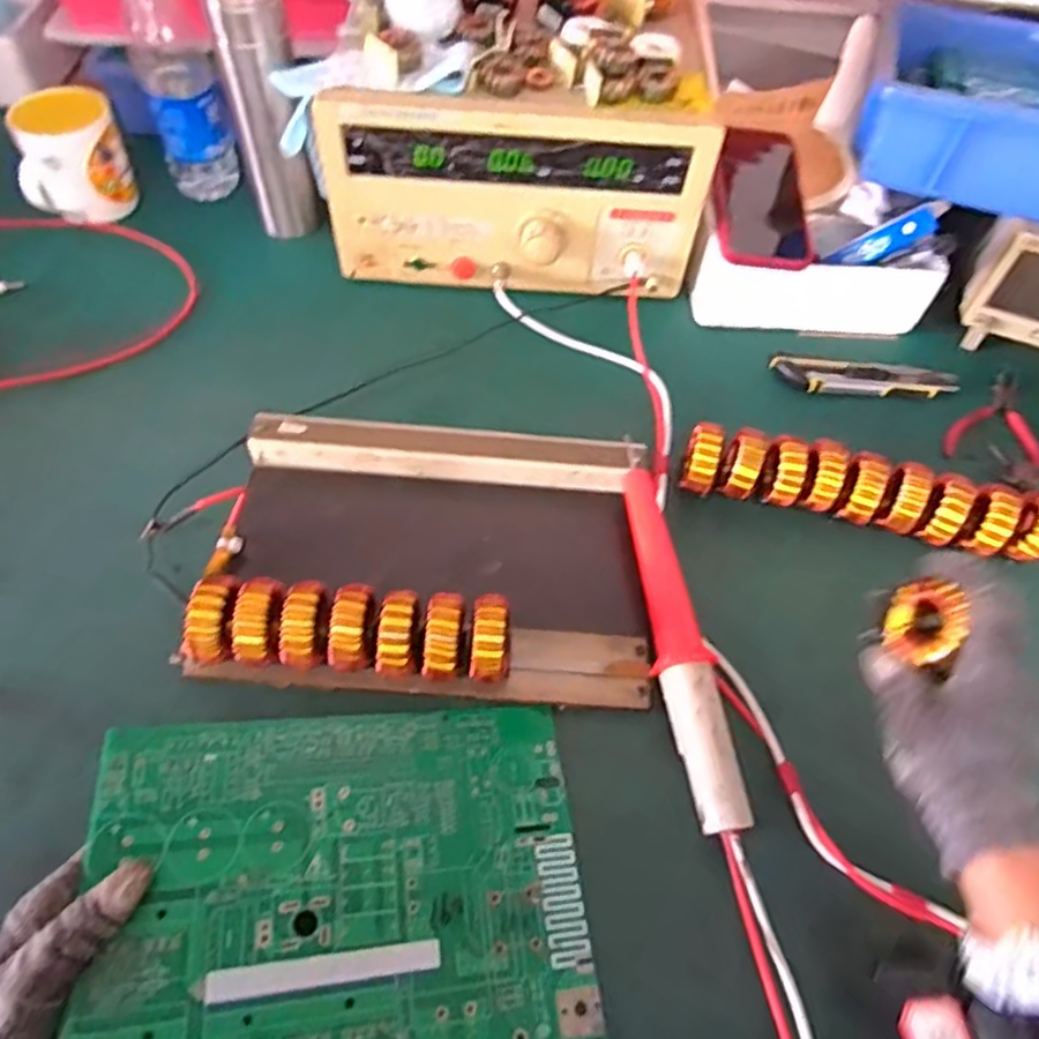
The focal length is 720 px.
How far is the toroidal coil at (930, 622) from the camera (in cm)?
39.9
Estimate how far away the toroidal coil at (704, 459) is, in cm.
55.4
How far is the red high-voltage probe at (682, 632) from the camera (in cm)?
48.2
